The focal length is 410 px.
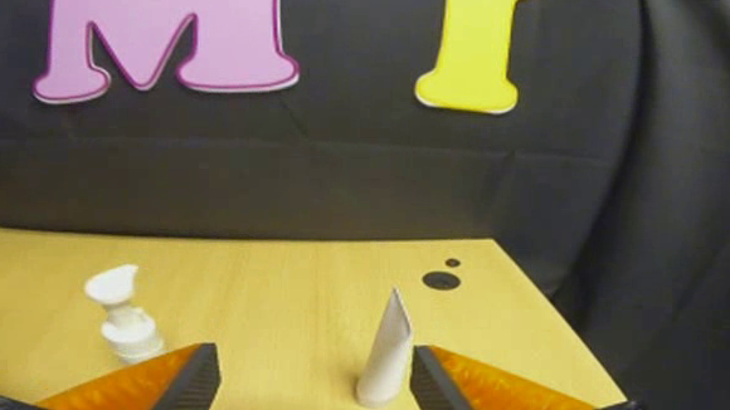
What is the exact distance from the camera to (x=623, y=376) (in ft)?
2.01

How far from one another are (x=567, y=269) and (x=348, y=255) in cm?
48.2

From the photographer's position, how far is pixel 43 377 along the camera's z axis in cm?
27.7

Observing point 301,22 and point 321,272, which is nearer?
point 301,22

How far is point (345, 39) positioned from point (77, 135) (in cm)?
39.5

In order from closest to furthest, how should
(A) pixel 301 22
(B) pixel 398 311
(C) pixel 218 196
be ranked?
1. (B) pixel 398 311
2. (A) pixel 301 22
3. (C) pixel 218 196

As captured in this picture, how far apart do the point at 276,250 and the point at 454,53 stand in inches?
16.40

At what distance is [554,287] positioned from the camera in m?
0.77

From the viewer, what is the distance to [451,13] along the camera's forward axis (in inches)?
18.81

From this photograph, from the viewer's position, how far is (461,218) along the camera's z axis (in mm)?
645

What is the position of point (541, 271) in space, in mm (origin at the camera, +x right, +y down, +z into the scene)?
(360, 147, 743)

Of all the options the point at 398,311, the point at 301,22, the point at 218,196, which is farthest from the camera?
the point at 218,196

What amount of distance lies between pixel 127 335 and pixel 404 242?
478mm

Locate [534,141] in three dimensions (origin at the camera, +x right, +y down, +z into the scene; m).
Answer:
(0.273, -0.114, 0.594)

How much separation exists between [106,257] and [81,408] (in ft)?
1.76

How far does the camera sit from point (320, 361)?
1.249 ft

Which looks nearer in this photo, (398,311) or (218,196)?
(398,311)

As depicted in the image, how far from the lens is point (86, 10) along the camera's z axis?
1.186ft

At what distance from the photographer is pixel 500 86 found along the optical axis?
0.54 m

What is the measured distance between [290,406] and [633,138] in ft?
2.39

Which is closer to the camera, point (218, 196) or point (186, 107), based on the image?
point (186, 107)

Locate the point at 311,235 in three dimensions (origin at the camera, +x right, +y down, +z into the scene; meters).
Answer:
(-0.082, 0.054, 0.611)

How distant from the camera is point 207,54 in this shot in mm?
434
